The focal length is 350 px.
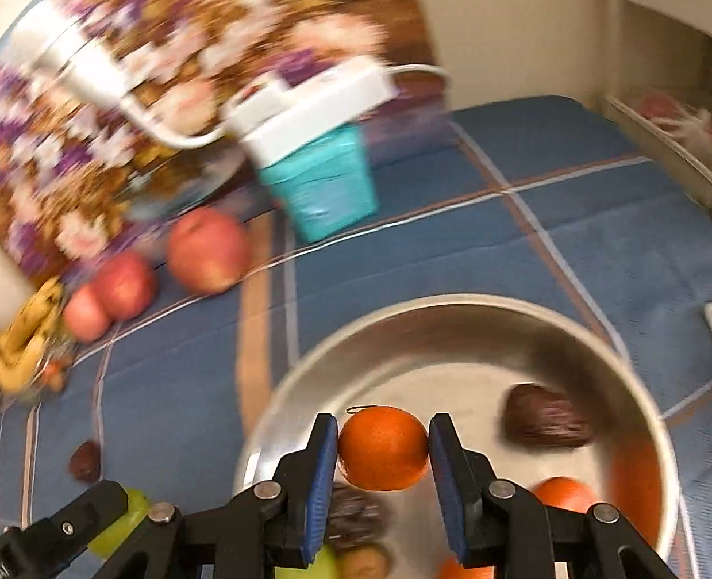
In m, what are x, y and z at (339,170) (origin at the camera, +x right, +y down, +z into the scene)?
(-0.013, -0.090, 0.256)

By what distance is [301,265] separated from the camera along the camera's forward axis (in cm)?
28.6

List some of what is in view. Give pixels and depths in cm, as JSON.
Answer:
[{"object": "orange", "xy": [384, 446], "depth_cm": 10.6}]

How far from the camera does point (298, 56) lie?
0.258 metres

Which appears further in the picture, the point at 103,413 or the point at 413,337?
the point at 103,413

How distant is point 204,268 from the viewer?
270 mm

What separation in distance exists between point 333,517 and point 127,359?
26.9 cm

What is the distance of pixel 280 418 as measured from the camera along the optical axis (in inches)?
7.32

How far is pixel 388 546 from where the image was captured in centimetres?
15.0

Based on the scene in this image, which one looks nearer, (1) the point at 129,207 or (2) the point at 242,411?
(2) the point at 242,411

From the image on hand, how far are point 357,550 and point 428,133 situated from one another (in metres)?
0.344

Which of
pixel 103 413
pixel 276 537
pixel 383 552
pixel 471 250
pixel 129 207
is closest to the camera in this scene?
pixel 276 537

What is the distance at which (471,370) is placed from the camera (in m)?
0.193

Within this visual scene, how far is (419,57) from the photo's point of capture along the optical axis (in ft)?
0.881

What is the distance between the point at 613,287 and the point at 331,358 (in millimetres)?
193

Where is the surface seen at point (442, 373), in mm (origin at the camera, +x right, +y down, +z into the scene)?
(50, 49, 197)

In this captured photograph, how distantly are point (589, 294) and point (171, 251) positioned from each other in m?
0.322

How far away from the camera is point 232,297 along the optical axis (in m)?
0.289
